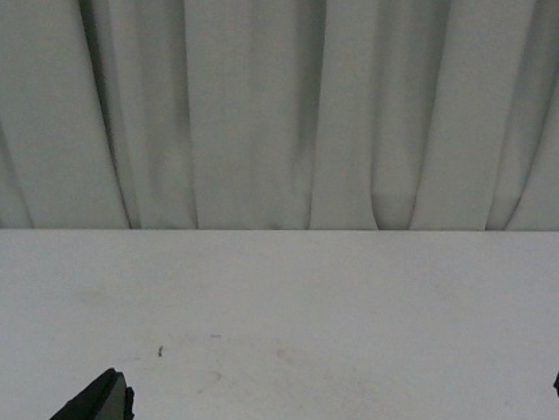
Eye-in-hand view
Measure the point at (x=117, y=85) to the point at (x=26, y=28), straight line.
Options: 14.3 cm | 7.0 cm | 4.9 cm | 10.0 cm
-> 10.0 cm
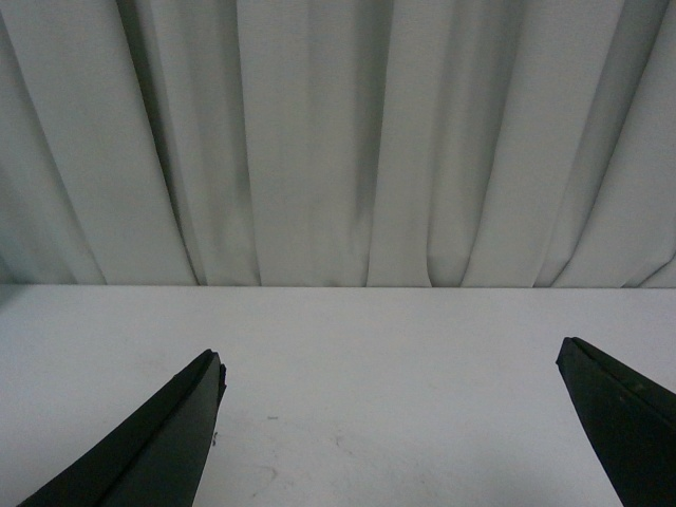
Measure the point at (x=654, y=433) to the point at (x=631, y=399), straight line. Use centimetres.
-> 0.6 cm
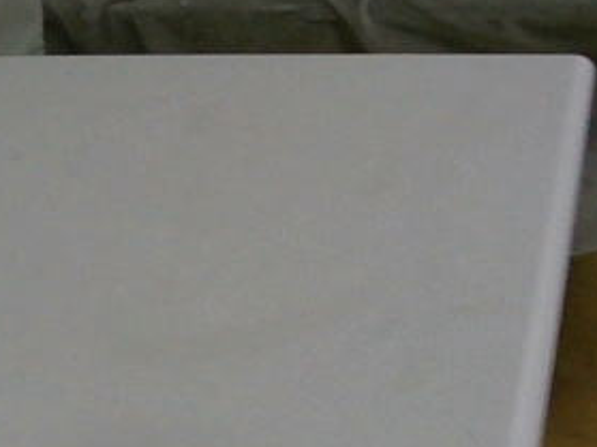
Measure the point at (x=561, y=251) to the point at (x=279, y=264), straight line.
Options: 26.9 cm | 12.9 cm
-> 12.9 cm
